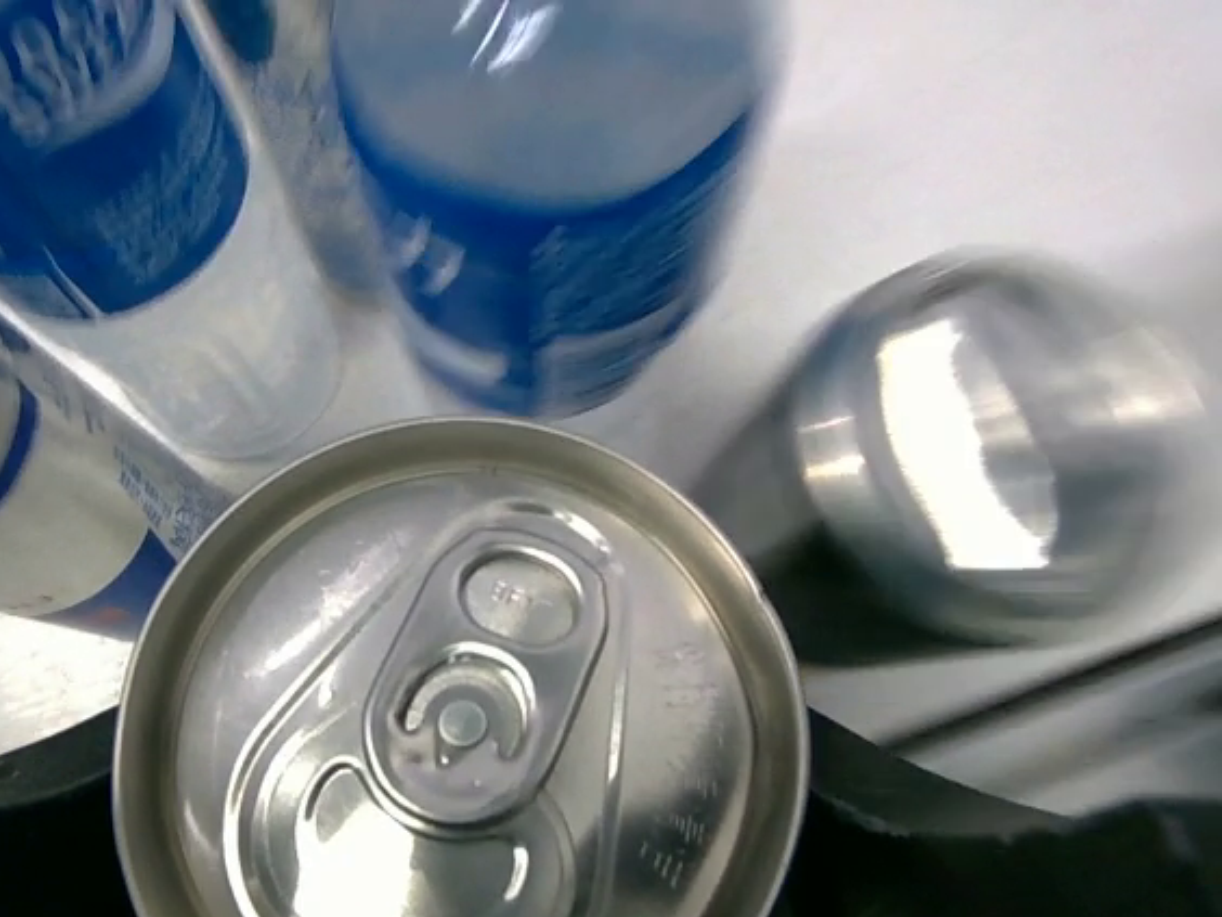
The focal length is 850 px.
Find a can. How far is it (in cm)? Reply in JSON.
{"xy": [464, 746], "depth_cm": 6.5}
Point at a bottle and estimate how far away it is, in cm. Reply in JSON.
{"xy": [63, 141], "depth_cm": 13.0}
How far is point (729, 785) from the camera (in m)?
0.070
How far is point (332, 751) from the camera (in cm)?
6.6
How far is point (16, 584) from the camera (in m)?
0.157
